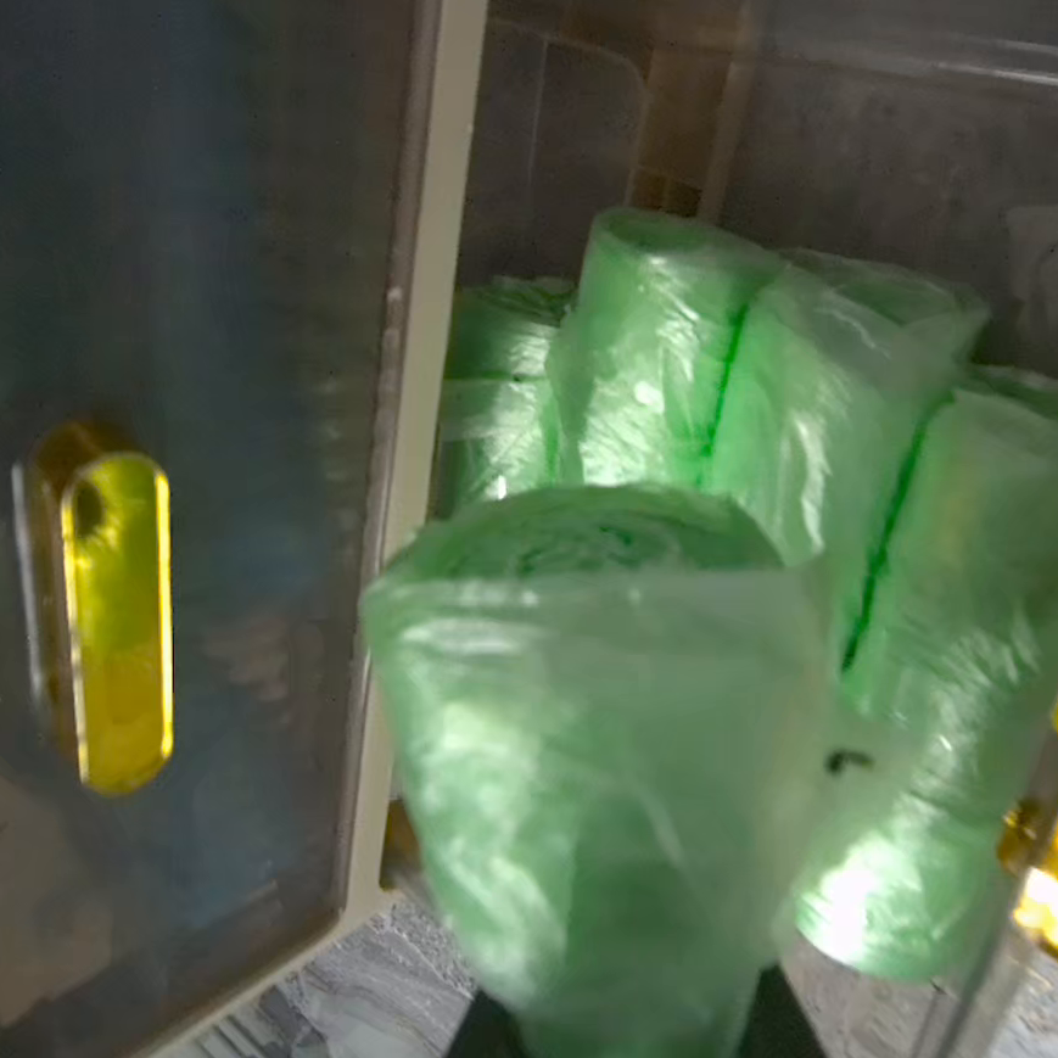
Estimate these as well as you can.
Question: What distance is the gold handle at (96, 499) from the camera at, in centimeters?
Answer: 10.1

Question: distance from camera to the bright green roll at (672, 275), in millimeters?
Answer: 143

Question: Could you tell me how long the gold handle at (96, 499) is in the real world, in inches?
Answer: 2.0

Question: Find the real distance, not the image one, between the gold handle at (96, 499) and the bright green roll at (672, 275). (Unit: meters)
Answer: 0.092

